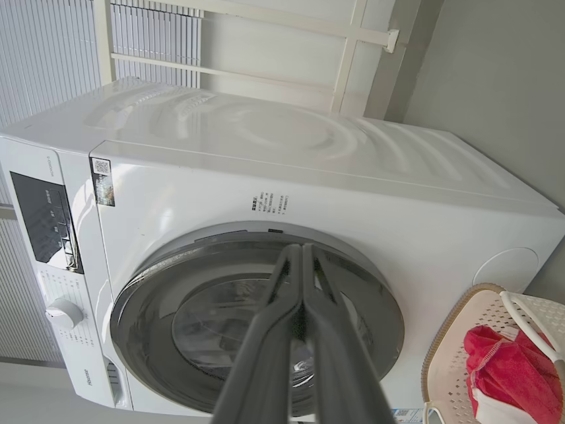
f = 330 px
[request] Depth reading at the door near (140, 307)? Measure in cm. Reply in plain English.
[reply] In this image, the depth of the door near (140, 307) is roughly 47.7 cm.
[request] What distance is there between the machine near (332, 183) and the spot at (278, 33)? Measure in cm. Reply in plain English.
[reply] The segment joining the machine near (332, 183) and the spot at (278, 33) has a length of 106.3 cm.
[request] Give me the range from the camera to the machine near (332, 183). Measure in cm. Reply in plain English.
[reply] The depth of the machine near (332, 183) is 43.2 cm.
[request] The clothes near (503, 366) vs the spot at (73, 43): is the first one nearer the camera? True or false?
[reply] true
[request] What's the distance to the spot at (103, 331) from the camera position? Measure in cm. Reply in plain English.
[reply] The spot at (103, 331) is at a depth of 55.4 cm.
